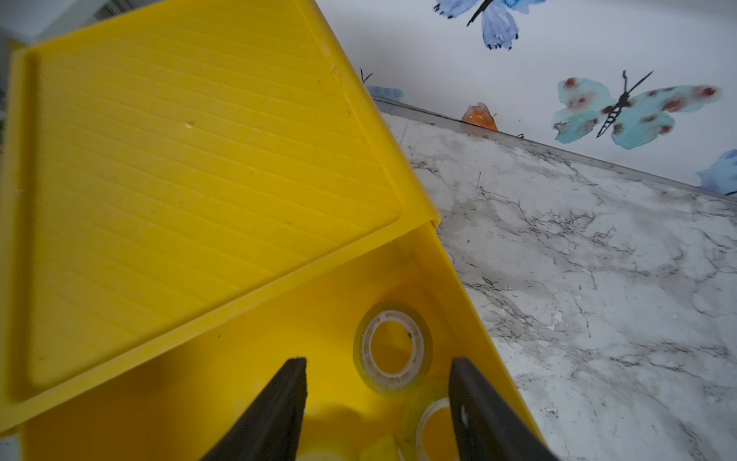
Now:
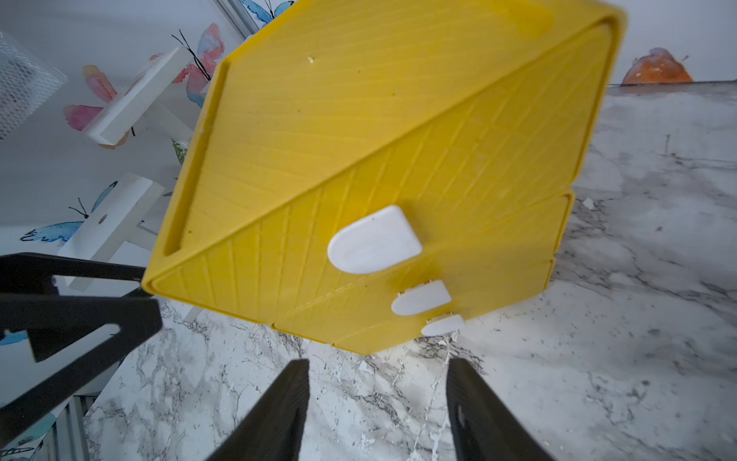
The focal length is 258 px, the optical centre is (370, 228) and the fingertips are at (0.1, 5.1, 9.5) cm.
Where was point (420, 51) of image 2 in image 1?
[309, 176]
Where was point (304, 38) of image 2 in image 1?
[174, 78]
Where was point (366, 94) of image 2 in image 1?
[262, 206]
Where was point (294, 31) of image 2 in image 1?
[157, 54]
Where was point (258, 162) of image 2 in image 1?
[135, 265]
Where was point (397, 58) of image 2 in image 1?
[289, 175]
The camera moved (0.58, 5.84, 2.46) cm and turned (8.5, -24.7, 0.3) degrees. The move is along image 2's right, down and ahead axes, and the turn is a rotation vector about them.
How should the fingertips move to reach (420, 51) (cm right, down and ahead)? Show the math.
In image 1: (309, 176)
Lens distortion: small
With the camera's turn undone = (309, 176) rotated by (-8.5, 24.7, -0.3) degrees = (422, 216)
Parallax in y = 216 - 51 = 165 px
Pixels from centre = 216 - 228 = -12 px
Depth = (focal length * move down - pixels from centre * move ahead) / parallax = (258 * 5.84 - (-12) * 2.46) / 165 = (1506.72 - (-29.52)) / 165 = 1536.24 / 165 = 9.3 cm
Right of the camera ≈ 1.8 cm
Down from the camera ≈ -6.0 cm
Offset = (right, down, depth) - fingertips = (1.8, -6.0, 9.3) - (0.1, 5.1, 9.5) = (1.7, -11.1, -0.2) cm
Between the fingers? no
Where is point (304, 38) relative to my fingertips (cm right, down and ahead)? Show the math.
In image 1: (174, 78)
Lens distortion: small
With the camera's turn undone = (174, 78) rotated by (-8.5, 24.7, -0.3) degrees = (319, 147)
Parallax in y = 147 - 38 = 109 px
Pixels from centre = 147 - 228 = -81 px
Depth = (focal length * move down - pixels from centre * move ahead) / parallax = (258 * 5.84 - (-81) * 2.46) / 109 = (1506.72 - (-199.26)) / 109 = 1705.98 / 109 = 15.7 cm
Right of the camera ≈ -4.0 cm
Down from the camera ≈ -10.8 cm
Offset = (right, down, depth) - fingertips = (-4.0, -10.8, 15.7) - (0.1, 5.1, 9.5) = (-4.1, -15.9, 6.2) cm
Between the fingers? no
